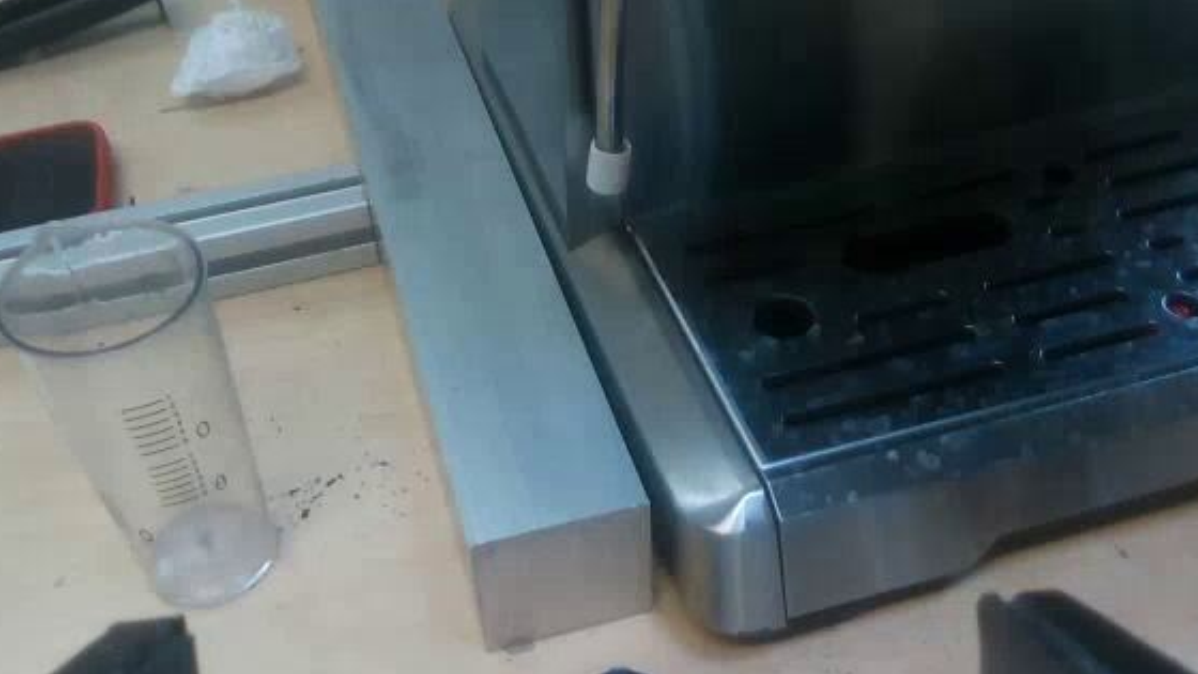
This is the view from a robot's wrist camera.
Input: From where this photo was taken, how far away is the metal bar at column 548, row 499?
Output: Its depth is about 35.1 centimetres.
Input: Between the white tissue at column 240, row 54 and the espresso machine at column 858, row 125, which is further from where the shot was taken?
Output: Farther: the white tissue
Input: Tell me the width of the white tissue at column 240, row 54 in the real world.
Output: Something like 3.5 centimetres.
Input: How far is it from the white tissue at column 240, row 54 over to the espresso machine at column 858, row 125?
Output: Approximately 29.0 centimetres.
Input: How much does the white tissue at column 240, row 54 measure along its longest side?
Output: I'd guess 5.4 centimetres.
